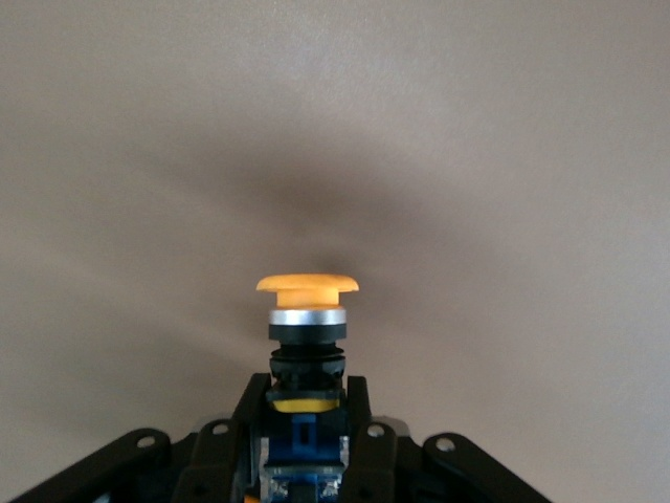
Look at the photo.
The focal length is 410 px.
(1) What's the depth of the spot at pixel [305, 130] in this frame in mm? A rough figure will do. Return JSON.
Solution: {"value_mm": 234}
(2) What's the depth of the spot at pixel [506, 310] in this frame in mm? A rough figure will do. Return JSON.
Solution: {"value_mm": 272}
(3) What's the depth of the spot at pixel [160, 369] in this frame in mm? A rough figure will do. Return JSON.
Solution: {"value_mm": 285}
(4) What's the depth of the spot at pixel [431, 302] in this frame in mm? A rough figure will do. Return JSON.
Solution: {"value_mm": 270}
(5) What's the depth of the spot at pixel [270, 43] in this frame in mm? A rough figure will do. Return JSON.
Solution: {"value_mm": 220}
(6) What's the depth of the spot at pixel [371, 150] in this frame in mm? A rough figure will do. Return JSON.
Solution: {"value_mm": 238}
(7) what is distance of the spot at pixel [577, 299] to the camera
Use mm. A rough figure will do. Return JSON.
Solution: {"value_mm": 270}
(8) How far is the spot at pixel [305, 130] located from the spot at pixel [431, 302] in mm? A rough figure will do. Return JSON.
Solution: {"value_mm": 136}
